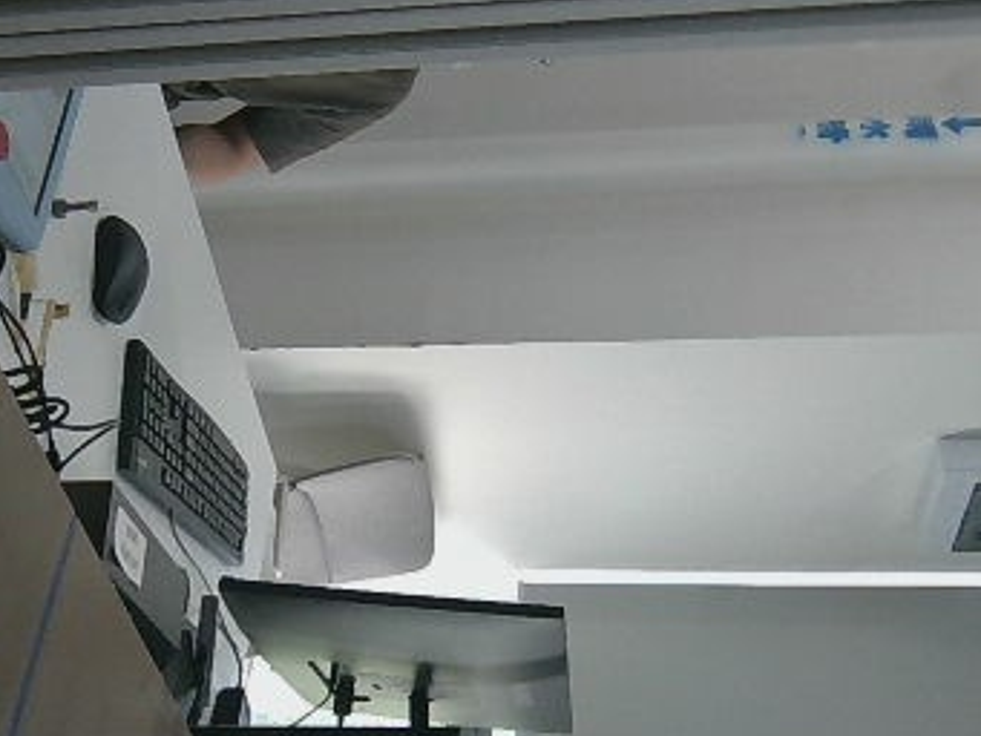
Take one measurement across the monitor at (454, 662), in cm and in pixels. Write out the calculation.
True size ~ 31.3 cm
Edge pixels: (255, 645), (567, 672)
Size in pixels = sqrt((567 - 255)**2 + (672 - 645)**2) = 313 px
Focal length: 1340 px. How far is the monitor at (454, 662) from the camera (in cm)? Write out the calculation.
Depth = focal length * true size / size in pixels = 1340 * 31.3 / 313 = 134.0 cm
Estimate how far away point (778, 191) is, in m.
2.549
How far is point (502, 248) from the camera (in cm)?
261.4
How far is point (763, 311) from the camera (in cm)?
244.7
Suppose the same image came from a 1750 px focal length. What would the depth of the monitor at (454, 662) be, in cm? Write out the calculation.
Depth = focal length * true size / size in pixels = 1750 * 31.3 / 313 = 175.0 cm
